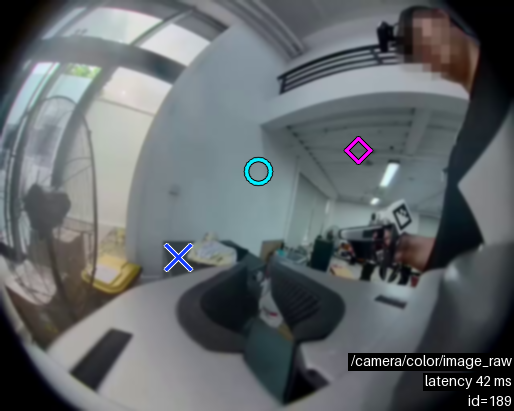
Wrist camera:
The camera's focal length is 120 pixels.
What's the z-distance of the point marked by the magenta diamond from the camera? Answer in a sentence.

From the viewpoint of this photo, the point marked by the magenta diamond is 1.8 m away.

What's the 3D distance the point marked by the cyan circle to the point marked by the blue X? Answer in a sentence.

The point marked by the blue X lies at a distance from the point marked by the cyan circle of about 1.4 m.

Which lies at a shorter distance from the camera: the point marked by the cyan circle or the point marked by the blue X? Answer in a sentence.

For the point marked by the cyan circle versus the point marked by the blue X, closer to the camera is the point marked by the blue X.

